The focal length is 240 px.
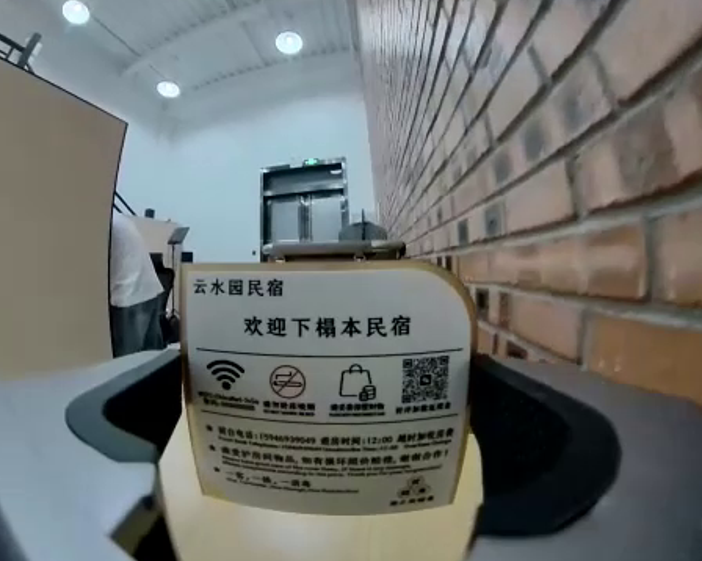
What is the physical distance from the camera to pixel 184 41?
2.44 meters

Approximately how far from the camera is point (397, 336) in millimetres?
81

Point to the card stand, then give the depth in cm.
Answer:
(326,386), 8.0 cm

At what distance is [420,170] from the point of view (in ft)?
2.20

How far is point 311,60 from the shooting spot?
3940 mm

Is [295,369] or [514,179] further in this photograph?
[514,179]

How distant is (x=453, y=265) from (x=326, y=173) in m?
4.46

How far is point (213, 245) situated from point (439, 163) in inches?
204.96

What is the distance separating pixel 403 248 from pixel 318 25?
5.51 m

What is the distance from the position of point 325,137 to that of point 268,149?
4.082ft

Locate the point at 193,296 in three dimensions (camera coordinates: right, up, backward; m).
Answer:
(-0.058, -0.008, -0.078)

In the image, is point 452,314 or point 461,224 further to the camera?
point 461,224

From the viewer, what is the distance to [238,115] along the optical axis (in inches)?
165.63

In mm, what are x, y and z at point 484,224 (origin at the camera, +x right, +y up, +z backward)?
(204, 78, -331)

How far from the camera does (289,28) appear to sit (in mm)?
3003

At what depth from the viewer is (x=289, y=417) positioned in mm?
80

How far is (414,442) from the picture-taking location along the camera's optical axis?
80 millimetres
